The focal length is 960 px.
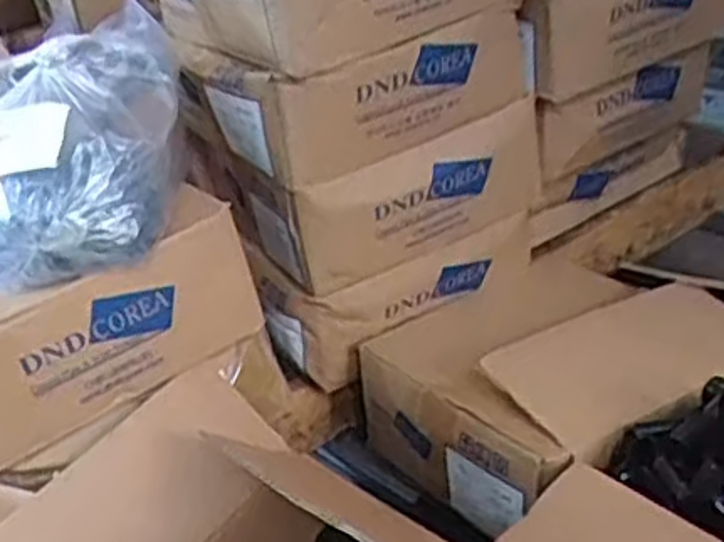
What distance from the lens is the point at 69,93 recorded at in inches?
35.37

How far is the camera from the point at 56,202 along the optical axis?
836 millimetres

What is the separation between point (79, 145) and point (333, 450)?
0.506m

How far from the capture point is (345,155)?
101.0 cm

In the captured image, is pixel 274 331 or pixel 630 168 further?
pixel 630 168

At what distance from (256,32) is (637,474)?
55.6cm

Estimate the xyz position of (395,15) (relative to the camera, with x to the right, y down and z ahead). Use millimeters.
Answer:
(36, -277, 1043)

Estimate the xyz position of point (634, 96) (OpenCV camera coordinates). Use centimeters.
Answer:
(32.3, -20.7, 114.5)

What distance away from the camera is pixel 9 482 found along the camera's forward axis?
922 millimetres

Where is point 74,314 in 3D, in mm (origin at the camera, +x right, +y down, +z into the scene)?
(-263, 40, 875)

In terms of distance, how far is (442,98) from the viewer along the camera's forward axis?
1027 mm

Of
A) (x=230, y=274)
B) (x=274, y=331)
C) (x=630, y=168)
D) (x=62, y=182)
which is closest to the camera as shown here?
(x=62, y=182)

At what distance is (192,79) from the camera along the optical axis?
1.082 meters

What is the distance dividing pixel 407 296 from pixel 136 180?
0.363 metres

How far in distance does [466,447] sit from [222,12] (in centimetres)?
51.3

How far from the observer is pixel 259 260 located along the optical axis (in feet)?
3.853

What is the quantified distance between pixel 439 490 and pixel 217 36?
55.1 cm

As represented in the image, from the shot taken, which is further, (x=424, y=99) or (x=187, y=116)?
(x=187, y=116)

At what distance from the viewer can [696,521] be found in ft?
2.550

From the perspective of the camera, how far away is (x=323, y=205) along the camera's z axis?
3.317ft

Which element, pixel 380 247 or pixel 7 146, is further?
pixel 380 247

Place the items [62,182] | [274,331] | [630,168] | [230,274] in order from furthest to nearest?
1. [630,168]
2. [274,331]
3. [230,274]
4. [62,182]

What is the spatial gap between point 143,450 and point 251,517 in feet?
0.419
